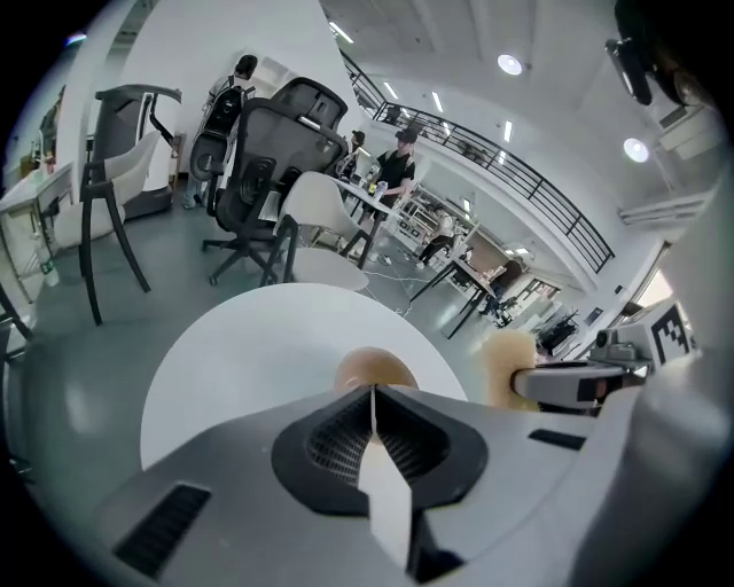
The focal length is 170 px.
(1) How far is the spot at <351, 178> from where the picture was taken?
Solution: 2.44 m
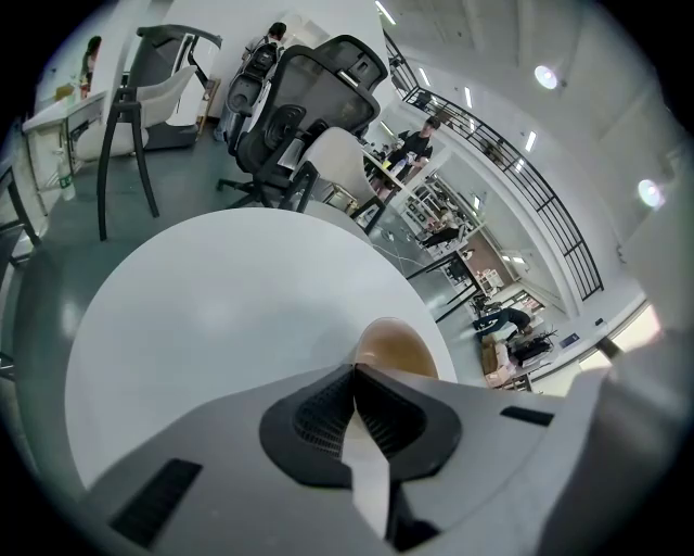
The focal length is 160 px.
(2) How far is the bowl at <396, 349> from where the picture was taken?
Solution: 0.16 m
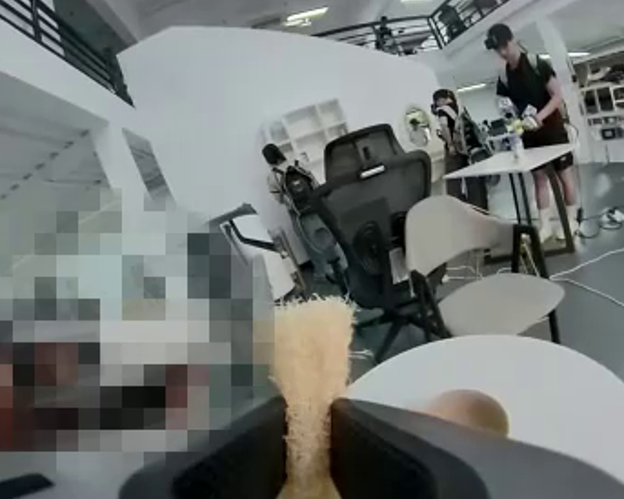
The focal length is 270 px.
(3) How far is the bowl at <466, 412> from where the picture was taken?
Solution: 0.29 m
